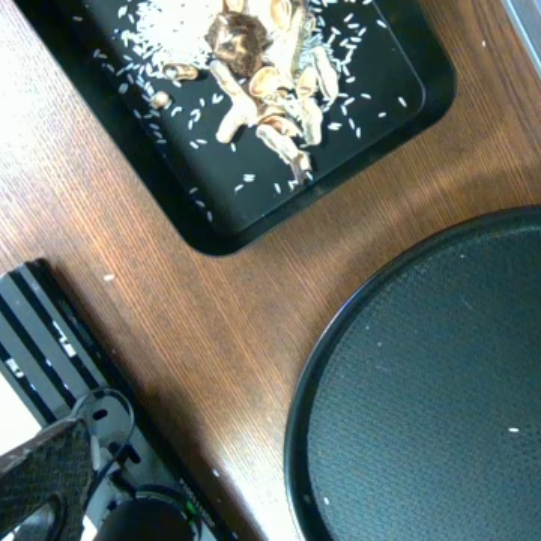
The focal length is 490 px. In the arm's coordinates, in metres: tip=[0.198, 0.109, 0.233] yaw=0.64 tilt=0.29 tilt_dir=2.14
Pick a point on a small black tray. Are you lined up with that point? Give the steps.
Small black tray: at (221, 215)
Going straight down, the gripper lands at: (325, 260)
Gap right in the image ~ -0.070 m
Gap up in the image ~ 0.030 m
Image right, in the arm's axes = (cos(yaw), sin(yaw)) = (cos(0.64), sin(0.64)) = (0.802, 0.597)
Image up, in the arm's axes = (-sin(yaw), cos(yaw)) = (-0.597, 0.802)
Move = gap right * image right + gap up * image up = -0.070 * (0.802, 0.597) + 0.030 * (-0.597, 0.802) = (-0.074, -0.018) m
Goal = tip + move = (0.198, 0.109) + (-0.074, -0.018) = (0.124, 0.091) m
Length of the move = sqrt((-0.074)**2 + (-0.018)**2) = 0.076 m
Lined up (within 0.02 m)? 0.076 >= 0.02, so no
